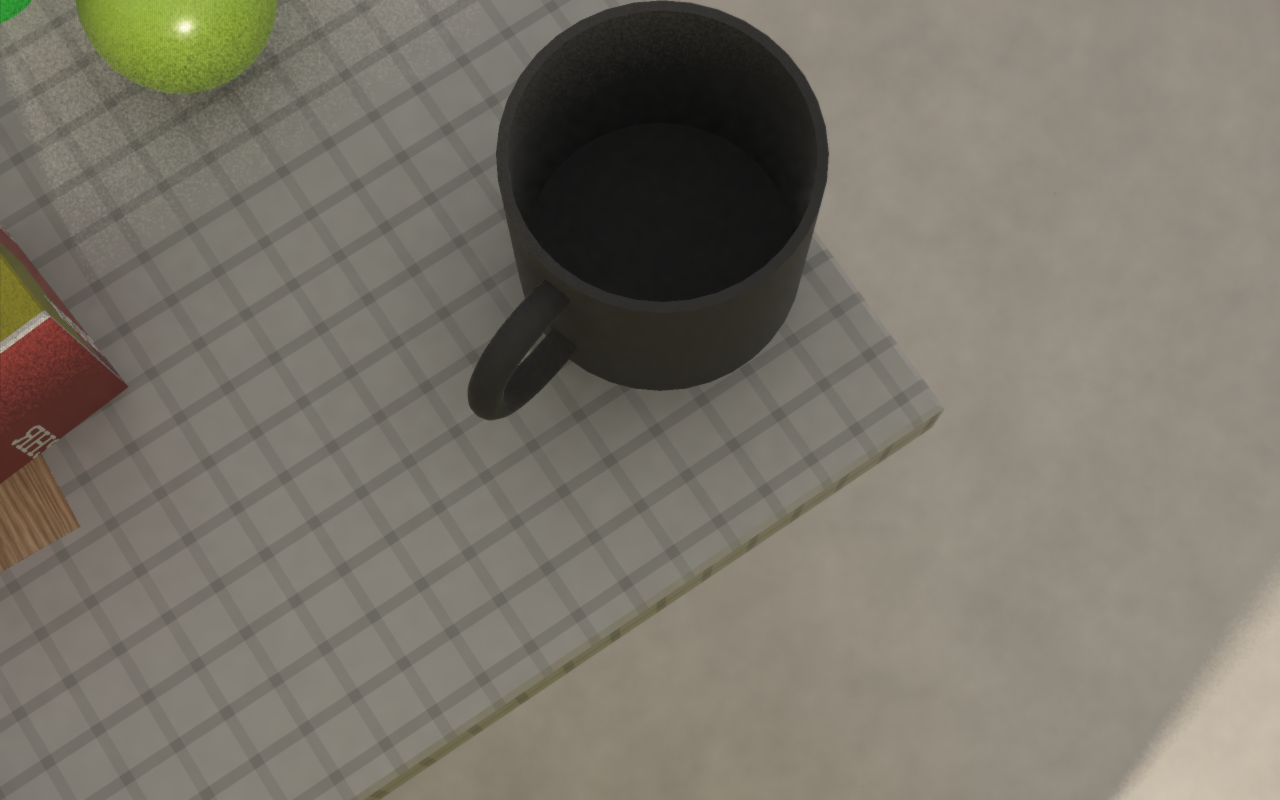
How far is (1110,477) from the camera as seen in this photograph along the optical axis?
128.2 centimetres

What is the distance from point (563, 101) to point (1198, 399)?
876 mm

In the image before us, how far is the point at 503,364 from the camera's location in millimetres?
489

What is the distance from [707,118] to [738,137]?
0.011 m

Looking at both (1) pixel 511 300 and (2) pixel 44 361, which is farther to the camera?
(1) pixel 511 300

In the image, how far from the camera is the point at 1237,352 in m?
1.304

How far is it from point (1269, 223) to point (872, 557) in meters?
0.383

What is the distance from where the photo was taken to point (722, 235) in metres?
0.565

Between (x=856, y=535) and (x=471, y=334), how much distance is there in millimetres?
748

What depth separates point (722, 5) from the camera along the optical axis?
136.9cm

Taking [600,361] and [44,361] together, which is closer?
[44,361]

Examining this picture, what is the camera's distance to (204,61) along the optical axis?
545mm

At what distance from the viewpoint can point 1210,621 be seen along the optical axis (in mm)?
1258

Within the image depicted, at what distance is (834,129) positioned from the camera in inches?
52.96

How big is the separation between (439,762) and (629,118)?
29.86 inches

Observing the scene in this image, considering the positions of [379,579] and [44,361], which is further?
[379,579]

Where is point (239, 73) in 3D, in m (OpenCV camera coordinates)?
(-0.123, -0.100, 0.564)

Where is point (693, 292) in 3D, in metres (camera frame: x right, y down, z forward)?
(0.016, -0.033, 0.561)

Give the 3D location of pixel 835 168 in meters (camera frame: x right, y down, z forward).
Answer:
(0.143, -0.169, 1.338)

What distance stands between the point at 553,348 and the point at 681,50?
93mm

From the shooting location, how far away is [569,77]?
51.8 centimetres
